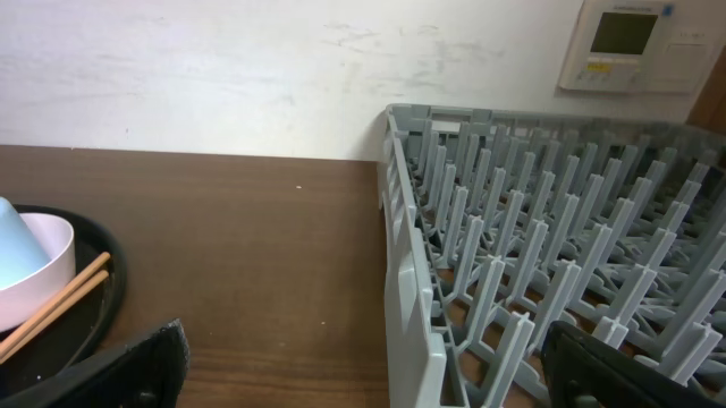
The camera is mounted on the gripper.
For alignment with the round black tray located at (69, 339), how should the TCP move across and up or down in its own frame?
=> 22.6 centimetres to the left, 14.3 centimetres down
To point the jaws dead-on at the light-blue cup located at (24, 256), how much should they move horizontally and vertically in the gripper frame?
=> 27.0 centimetres to the left, 9.0 centimetres down
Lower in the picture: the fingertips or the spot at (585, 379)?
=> the spot at (585, 379)
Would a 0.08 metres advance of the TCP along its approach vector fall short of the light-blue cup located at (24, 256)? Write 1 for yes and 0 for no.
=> 1
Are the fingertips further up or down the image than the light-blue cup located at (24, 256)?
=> down
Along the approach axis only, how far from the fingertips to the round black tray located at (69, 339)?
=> 13.9 centimetres
